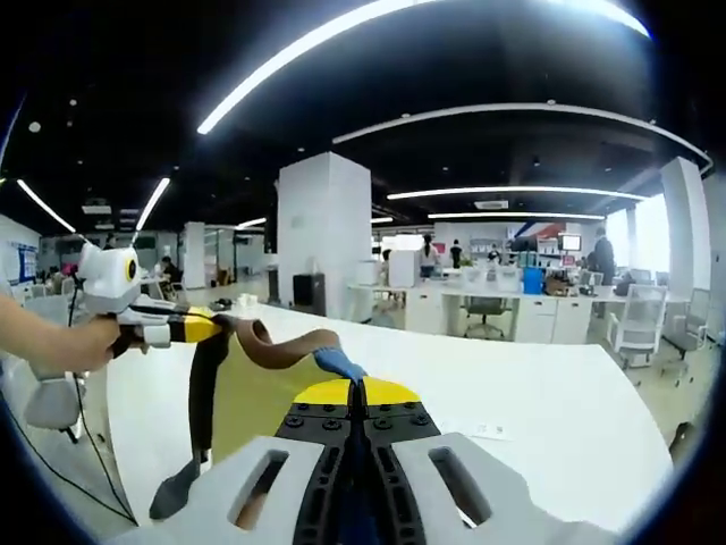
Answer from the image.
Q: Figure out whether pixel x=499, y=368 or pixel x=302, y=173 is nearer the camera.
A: pixel x=499, y=368
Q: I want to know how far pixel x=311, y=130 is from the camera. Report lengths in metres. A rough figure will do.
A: 2.7
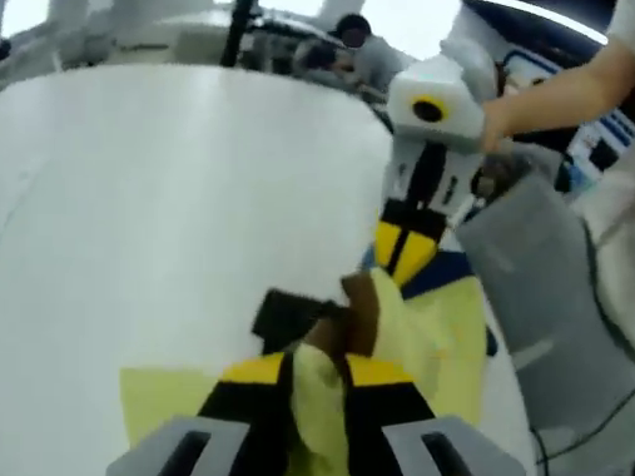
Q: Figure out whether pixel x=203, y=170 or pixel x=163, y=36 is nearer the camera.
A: pixel x=203, y=170
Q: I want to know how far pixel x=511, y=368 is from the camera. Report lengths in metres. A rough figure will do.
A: 0.2
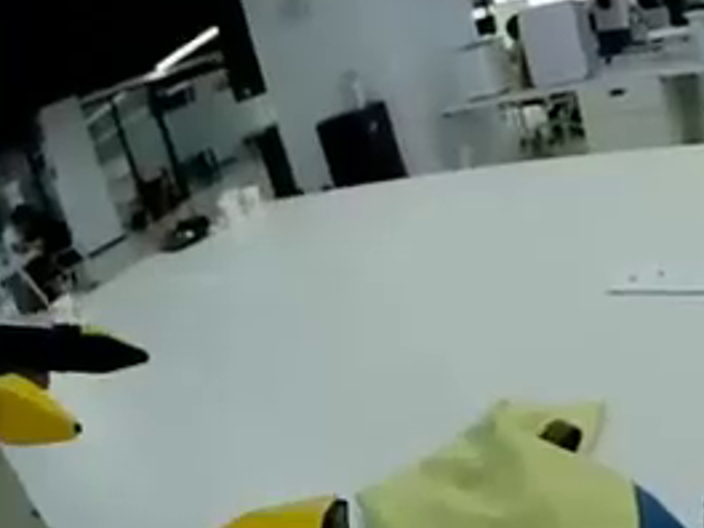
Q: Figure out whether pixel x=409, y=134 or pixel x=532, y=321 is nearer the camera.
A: pixel x=532, y=321
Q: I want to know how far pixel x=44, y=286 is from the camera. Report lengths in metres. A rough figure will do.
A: 5.0
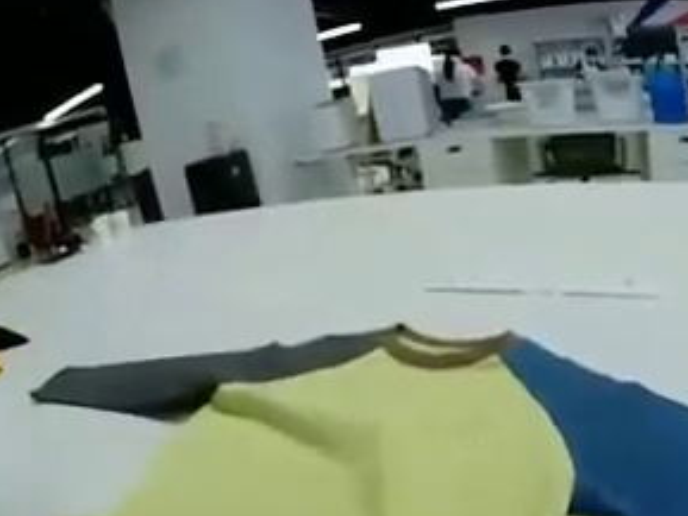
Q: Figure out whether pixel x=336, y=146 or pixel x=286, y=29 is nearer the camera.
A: pixel x=336, y=146
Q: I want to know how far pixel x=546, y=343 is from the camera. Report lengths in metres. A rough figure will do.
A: 0.4
